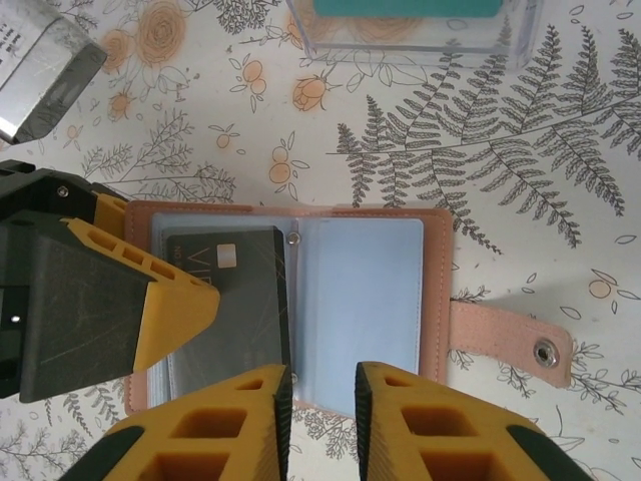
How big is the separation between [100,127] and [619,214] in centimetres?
30.0

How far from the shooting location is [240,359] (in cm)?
19.1

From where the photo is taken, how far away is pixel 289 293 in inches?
7.95

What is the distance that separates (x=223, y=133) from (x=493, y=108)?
0.144 m

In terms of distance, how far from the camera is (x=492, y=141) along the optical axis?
17.3 centimetres

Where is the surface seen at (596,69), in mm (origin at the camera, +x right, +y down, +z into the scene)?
(111, -69, 158)

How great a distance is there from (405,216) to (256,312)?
0.277ft

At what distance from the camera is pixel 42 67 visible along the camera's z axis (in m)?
0.120

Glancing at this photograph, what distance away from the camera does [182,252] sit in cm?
18.3

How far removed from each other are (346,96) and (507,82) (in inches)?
2.93

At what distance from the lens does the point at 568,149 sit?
0.162m

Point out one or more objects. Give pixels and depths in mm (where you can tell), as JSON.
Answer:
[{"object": "clear hard-plastic box", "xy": [411, 45]}, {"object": "dark matte card", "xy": [250, 301], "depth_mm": 191}, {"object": "card holder", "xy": [363, 291], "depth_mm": 190}]

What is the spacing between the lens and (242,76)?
22.4cm

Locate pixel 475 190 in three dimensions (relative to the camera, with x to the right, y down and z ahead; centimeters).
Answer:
(6.9, -2.2, 17.6)

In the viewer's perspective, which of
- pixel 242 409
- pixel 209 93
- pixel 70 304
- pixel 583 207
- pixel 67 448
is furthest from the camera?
pixel 67 448

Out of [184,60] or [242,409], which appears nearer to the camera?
[242,409]

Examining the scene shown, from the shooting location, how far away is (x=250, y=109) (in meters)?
0.222

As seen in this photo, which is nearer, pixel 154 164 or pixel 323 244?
pixel 323 244
